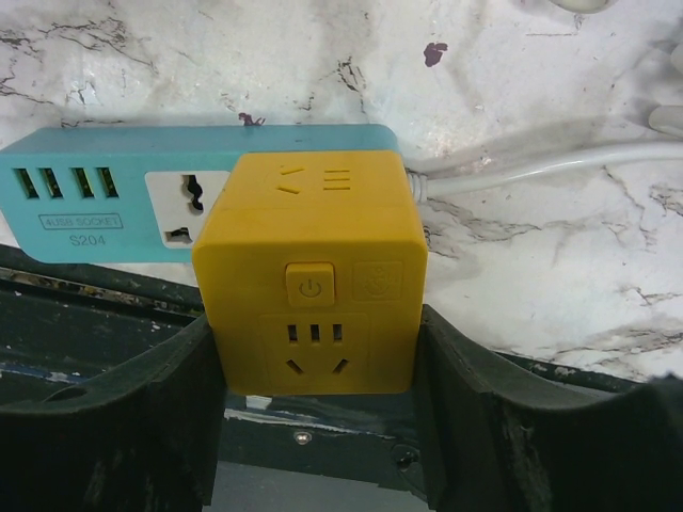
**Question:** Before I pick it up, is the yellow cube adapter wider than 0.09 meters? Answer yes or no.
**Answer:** no

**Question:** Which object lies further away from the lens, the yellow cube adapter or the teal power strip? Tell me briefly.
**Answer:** I'd go with the teal power strip.

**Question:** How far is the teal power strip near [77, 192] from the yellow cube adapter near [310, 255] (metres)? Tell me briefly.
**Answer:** About 0.112 meters apart.

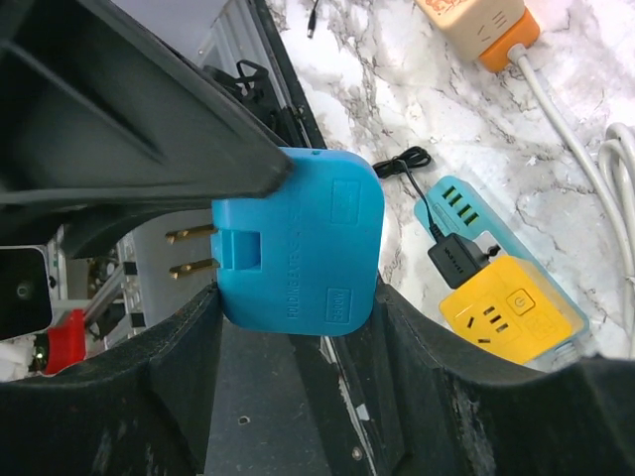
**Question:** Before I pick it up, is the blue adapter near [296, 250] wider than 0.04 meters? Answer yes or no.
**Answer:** yes

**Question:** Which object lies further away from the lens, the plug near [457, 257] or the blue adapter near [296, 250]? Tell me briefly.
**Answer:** I'd go with the plug.

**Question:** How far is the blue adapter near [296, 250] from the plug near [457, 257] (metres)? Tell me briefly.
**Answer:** About 0.180 meters apart.

